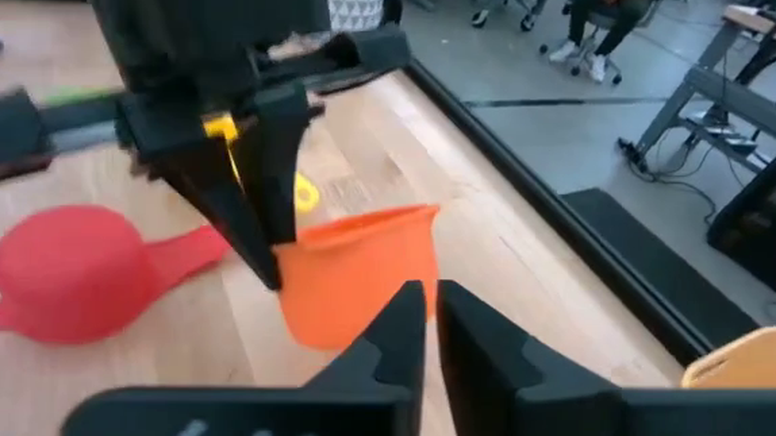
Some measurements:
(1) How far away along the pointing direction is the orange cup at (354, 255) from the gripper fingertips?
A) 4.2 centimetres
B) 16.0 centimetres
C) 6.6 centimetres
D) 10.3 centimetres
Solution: C
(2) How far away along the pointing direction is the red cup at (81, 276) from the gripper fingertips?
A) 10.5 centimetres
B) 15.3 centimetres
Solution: A
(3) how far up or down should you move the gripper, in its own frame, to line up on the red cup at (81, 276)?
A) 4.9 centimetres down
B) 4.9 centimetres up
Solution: A
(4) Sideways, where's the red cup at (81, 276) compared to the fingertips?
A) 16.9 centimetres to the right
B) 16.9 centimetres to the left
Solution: B
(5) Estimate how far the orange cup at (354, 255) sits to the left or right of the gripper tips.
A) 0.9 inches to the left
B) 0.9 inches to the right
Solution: A
